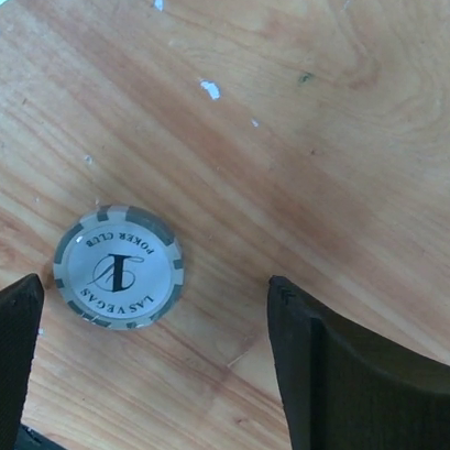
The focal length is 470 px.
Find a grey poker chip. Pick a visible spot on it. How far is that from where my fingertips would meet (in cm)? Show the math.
Where the fingertips would meet: at (156, 289), depth ≈ 14.9 cm
Grey poker chip: at (119, 273), depth ≈ 14.5 cm
Forward = object depth - fingertip depth = 14.5 - 14.9 = -0.4 cm
Right of the fingertips ≈ -1.1 cm
Down from the fingertips ≈ -0.5 cm
Total distance = √(forward² + right² + down²) = √((-0.4)² + (-1.1)² + (-0.5)²) = 1.3 cm
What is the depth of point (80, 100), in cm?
13.3
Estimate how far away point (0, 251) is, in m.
0.151
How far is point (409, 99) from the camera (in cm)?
12.9
